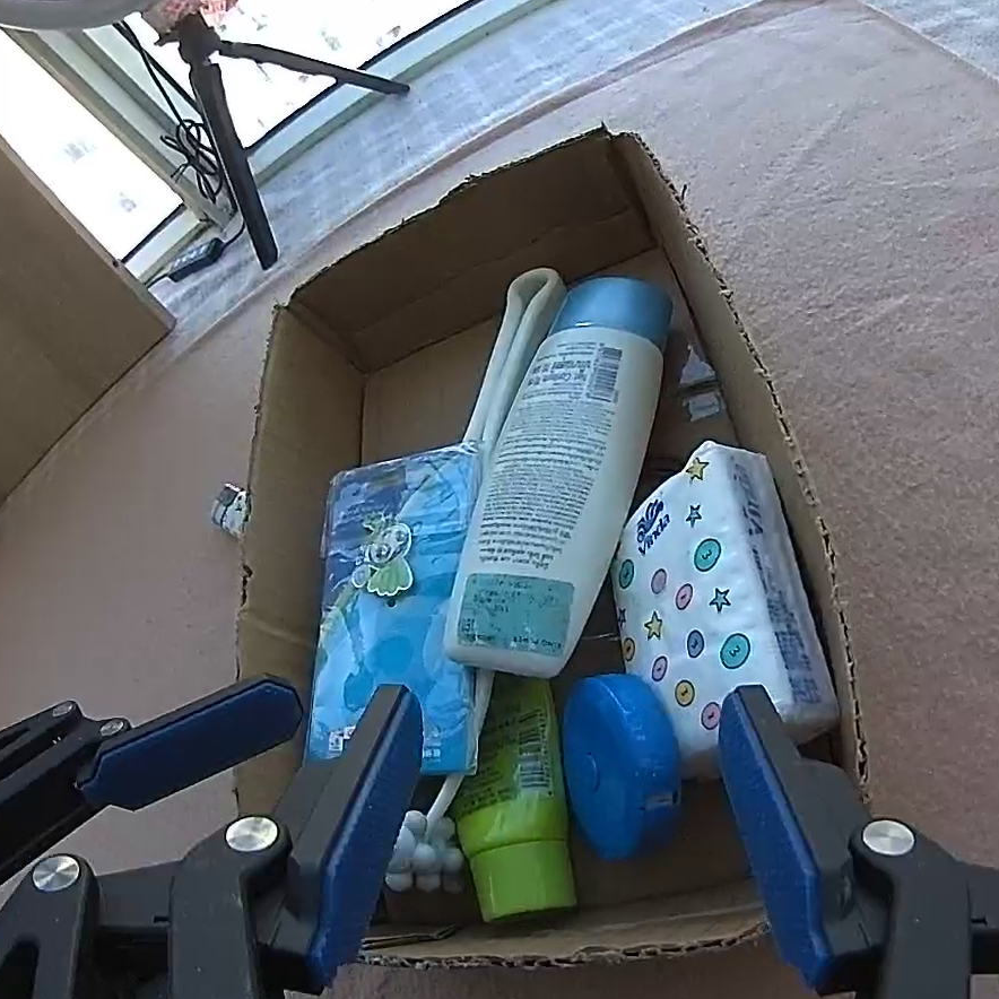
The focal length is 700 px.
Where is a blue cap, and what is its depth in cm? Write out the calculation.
Location: (630, 305)
Edge pixels: (564, 301), (670, 317)
Apparent size = sqrt((670 - 564)**2 + (317 - 301)**2) = 107 px
Physical size ~ 3.9 cm
Depth = focal length * physical size / apparent size = 700 * 3.9 / 107 = 25.5 cm
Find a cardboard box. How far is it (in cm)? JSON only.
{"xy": [379, 346], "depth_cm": 31.2}
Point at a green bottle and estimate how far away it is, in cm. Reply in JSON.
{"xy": [510, 810], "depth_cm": 18.1}
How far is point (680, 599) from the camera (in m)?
0.169
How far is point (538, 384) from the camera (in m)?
0.221
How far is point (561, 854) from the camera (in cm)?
17.7
